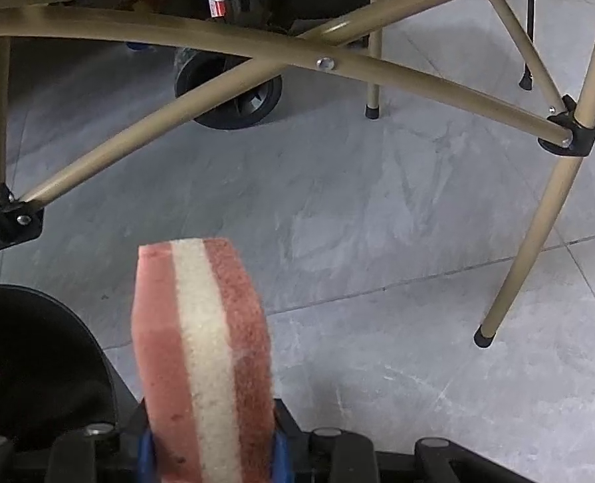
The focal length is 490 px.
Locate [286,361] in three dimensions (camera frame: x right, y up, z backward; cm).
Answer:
(-1.1, -13.4, -54.5)

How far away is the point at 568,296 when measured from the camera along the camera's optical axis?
0.59 meters

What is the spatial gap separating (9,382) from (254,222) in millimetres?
400

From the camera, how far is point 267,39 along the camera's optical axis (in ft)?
0.71

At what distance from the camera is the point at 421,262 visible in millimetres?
627

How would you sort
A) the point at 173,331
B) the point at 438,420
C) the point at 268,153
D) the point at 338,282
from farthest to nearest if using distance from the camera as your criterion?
the point at 268,153, the point at 338,282, the point at 438,420, the point at 173,331

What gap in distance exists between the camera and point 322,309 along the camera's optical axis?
0.59 meters

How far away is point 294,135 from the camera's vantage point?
783 mm

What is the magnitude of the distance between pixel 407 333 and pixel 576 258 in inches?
11.75

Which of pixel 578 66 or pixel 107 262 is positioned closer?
pixel 107 262

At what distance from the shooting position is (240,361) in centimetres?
10.2

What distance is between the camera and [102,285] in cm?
61.1

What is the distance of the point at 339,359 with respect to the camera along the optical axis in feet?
1.79

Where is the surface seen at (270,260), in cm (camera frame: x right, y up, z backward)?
(-3.4, -2.4, -63.3)

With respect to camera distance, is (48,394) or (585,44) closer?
(48,394)

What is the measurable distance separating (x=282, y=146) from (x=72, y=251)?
1.163 feet

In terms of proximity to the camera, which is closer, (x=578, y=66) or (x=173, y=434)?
(x=173, y=434)

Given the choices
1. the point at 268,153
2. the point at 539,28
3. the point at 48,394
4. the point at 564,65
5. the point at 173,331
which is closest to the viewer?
the point at 173,331

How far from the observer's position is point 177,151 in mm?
768

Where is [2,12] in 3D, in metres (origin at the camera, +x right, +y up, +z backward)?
(-0.118, 0.102, -0.166)

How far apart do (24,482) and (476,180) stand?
739 mm

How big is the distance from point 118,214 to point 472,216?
509 mm

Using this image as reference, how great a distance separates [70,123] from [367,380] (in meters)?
0.70
